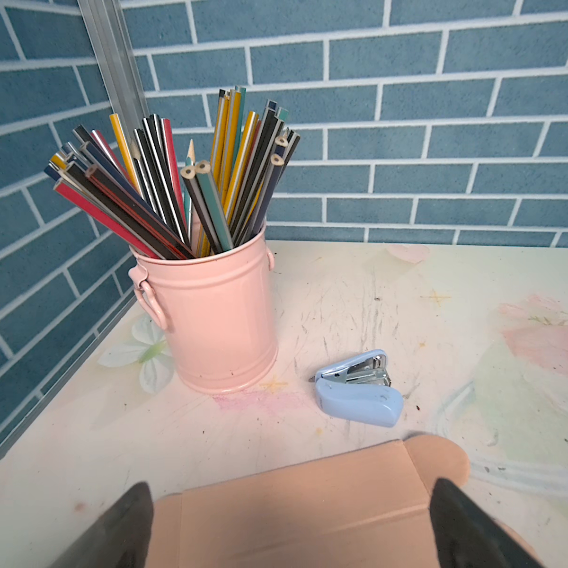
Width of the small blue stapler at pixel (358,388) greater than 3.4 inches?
no
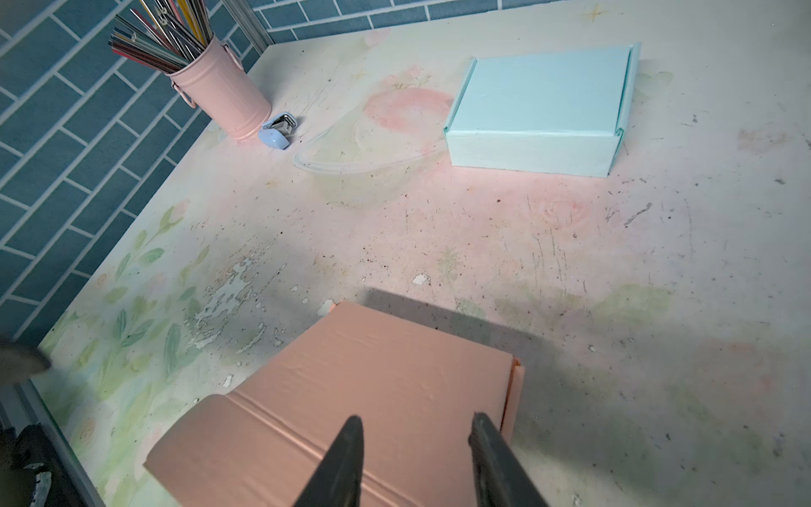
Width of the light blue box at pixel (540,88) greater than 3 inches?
yes
